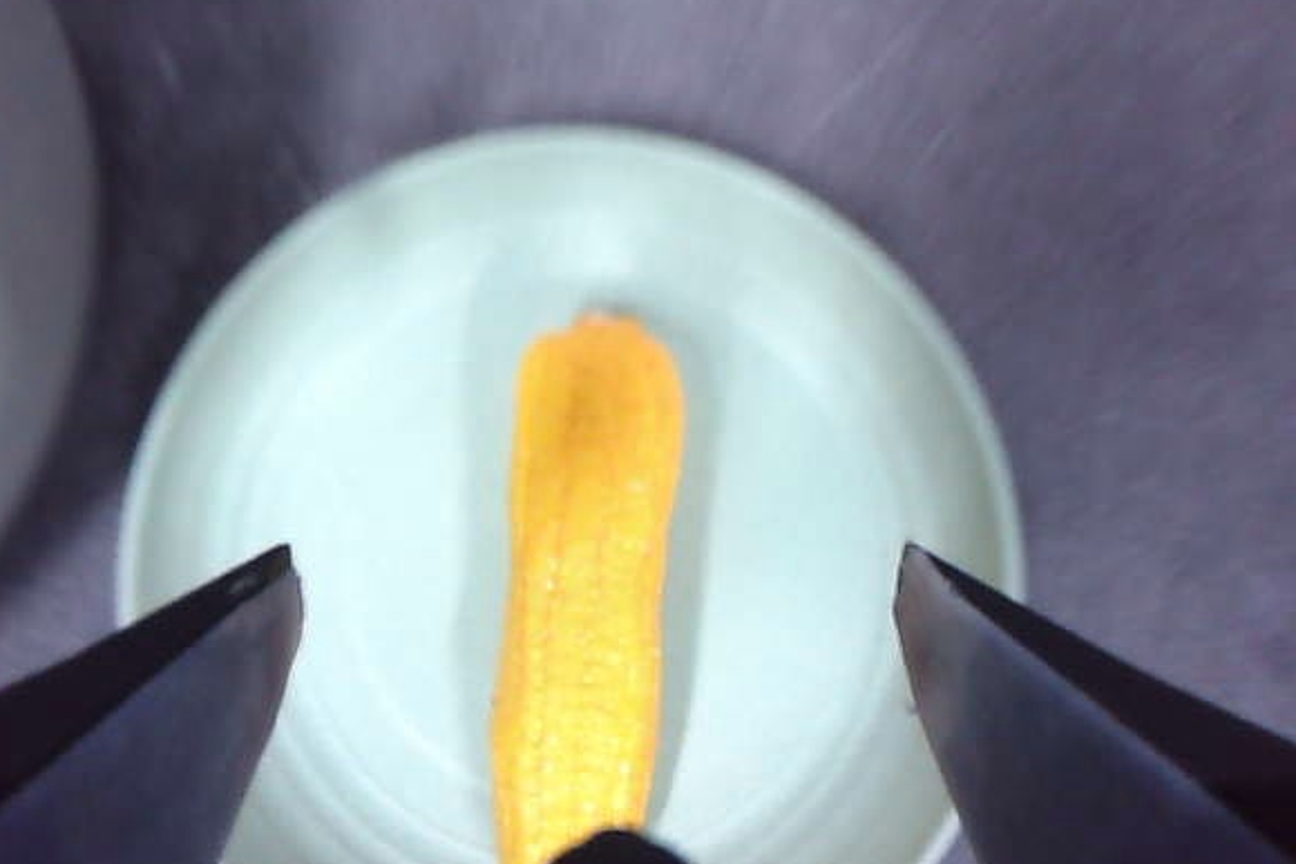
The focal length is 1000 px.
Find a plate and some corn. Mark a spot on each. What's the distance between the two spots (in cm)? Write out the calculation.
Plate: at (852, 425), depth ≈ 24.4 cm
Corn: at (588, 603), depth ≈ 21.0 cm
Gap across the image ≈ 7.3 cm
Depth gap = 24.4 - 21.0 = 3.4 cm
Distance = sqrt(gap across the image^2 + depth gap^2) = sqrt(7.3^2 + 3.4^2) = 8.1 cm
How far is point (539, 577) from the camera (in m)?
0.211
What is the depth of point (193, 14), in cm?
26.9
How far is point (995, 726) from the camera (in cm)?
9.5
